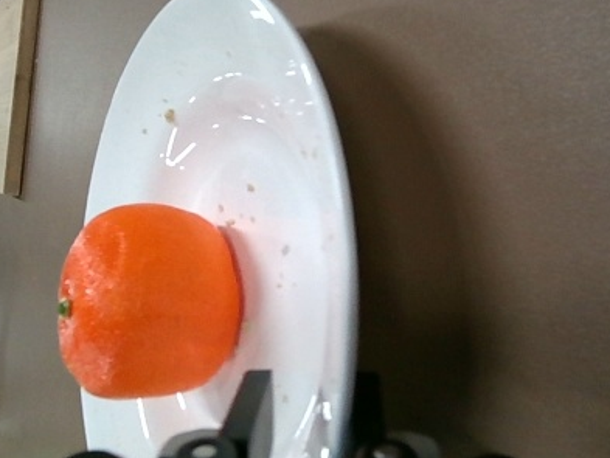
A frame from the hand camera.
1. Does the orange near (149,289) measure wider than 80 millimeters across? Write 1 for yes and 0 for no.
0
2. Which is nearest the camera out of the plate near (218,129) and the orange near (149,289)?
Between the plate near (218,129) and the orange near (149,289), the one that comes first in depth is the orange.
